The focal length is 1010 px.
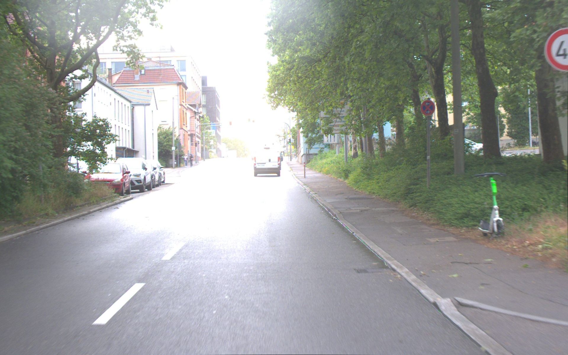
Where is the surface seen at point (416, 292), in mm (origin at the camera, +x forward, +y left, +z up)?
(11725, -1551, -1363)

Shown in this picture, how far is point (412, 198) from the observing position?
2986 centimetres

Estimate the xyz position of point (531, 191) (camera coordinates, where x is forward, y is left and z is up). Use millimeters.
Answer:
(20124, -4951, -341)

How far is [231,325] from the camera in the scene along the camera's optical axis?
9329 millimetres

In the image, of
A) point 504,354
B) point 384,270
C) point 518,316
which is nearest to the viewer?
point 504,354

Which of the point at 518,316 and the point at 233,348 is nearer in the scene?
the point at 233,348

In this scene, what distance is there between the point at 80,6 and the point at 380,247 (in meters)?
19.4

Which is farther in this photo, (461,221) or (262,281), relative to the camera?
(461,221)

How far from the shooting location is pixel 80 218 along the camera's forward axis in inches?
980

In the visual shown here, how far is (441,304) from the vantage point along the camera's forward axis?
34.5 feet

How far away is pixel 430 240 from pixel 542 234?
2.38 meters

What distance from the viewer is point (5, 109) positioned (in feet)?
58.3

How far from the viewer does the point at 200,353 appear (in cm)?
811

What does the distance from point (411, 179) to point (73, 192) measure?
1054 cm

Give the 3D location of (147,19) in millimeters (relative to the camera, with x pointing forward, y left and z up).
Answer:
(41462, 5516, 6259)

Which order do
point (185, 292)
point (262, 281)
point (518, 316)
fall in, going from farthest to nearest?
point (262, 281), point (185, 292), point (518, 316)

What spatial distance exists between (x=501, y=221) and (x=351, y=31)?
14434mm

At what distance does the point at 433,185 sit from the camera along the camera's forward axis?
1051 inches

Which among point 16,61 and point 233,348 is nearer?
point 233,348

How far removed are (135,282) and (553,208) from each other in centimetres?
956

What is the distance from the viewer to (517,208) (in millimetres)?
19462

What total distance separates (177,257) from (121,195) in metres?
19.2

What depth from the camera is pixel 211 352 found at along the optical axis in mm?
8159
